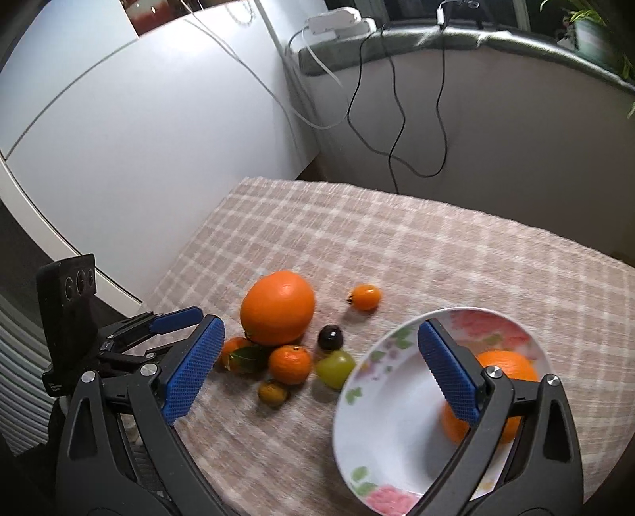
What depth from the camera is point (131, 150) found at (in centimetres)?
30.2

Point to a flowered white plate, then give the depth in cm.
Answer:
[381, 421], 15.6 cm

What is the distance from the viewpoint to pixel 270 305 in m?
0.203

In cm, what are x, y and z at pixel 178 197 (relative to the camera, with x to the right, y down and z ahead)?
(-27.0, -10.3, 40.8)

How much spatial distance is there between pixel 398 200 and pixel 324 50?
41.3 centimetres

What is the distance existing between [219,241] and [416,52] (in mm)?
509

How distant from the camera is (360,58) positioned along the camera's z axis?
0.387 m

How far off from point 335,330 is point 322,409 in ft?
0.251

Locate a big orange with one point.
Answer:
(277,308)

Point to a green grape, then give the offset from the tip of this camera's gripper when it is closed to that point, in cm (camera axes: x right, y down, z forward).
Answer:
(335, 368), offset (1.3, 6.1, 5.6)

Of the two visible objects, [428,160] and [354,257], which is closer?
[354,257]

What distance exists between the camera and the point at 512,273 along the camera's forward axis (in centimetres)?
19.7

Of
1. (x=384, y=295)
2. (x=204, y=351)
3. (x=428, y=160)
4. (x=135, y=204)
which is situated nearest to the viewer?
(x=204, y=351)

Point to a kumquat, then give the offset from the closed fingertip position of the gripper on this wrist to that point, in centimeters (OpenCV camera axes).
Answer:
[364,297], offset (4.2, 0.7, 9.6)

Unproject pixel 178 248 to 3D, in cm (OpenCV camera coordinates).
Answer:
(-28.0, -0.5, 43.2)

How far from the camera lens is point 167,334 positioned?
296mm

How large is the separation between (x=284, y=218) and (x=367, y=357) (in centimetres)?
24.7

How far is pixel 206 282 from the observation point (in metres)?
0.336

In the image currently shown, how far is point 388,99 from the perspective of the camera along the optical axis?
43.9 cm

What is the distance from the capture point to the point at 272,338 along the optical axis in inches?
8.02

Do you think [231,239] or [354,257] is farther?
[231,239]
